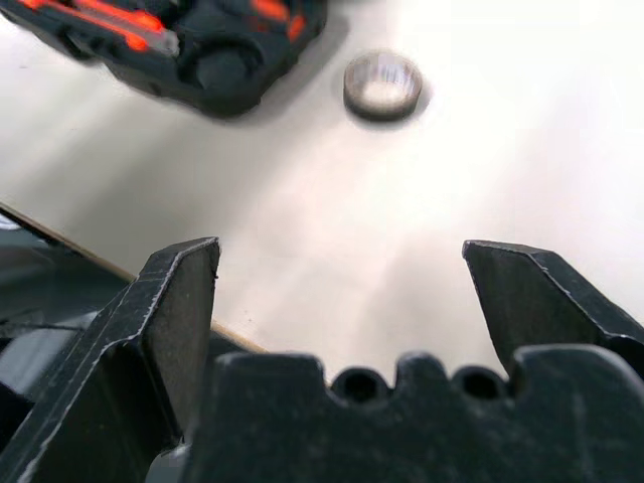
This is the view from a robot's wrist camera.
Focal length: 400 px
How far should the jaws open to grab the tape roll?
5 cm
